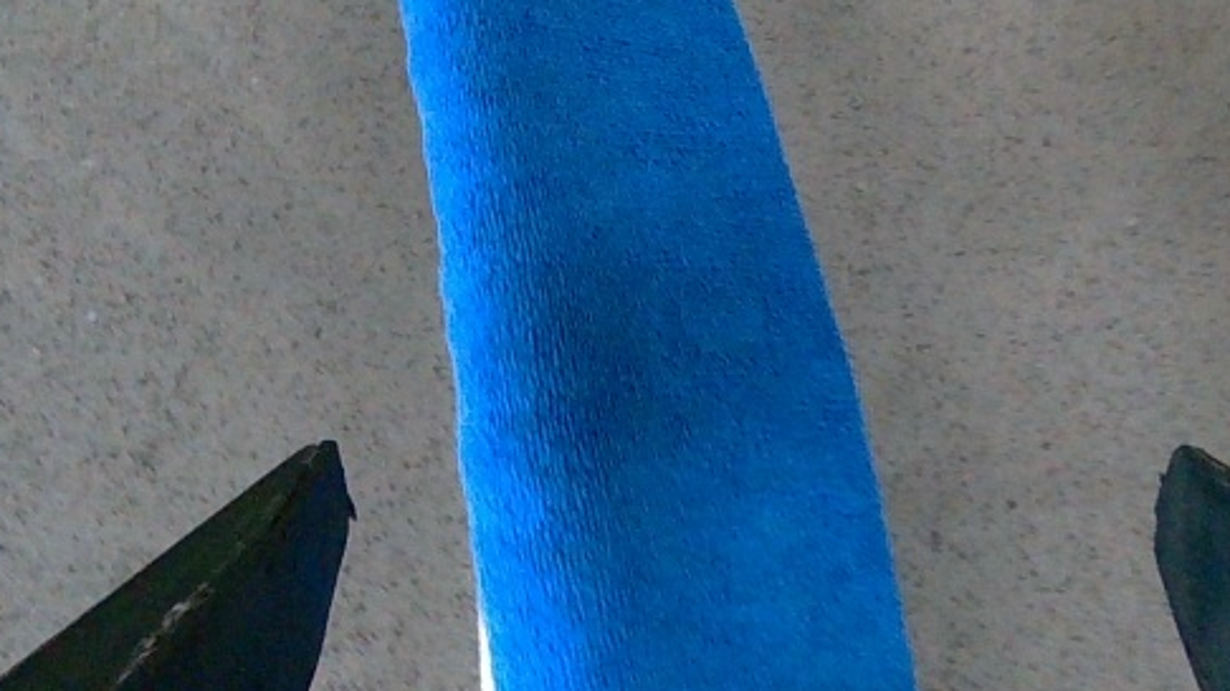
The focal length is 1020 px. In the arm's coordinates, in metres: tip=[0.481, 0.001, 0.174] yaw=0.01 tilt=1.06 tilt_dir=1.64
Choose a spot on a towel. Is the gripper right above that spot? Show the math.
Towel: pixel (704, 669)
Going straight down, the gripper lands at: (744, 680)
Offset right in the picture ≈ -0.008 m
Offset up in the picture ≈ 0.002 m
Picture right, in the arm's axes = (cos(yaw), sin(yaw)) = (cos(0.01), sin(0.01)) = (1.000, 0.010)
Picture up, in the arm's axes = (-sin(yaw), cos(yaw)) = (-0.010, 1.000)
Move = offset right × picture right + offset up × picture up = -0.008 × (1.000, 0.010) + 0.002 × (-0.010, 1.000) = (-0.008, 0.002) m
Goal = tip + move = (0.481, 0.001) + (-0.008, 0.002) = (0.473, 0.003) m
Length of the move = √((-0.008)² + 0.002²) = 0.008 m
Lined up (within 0.02 m)? 0.008 < 0.02, so yes
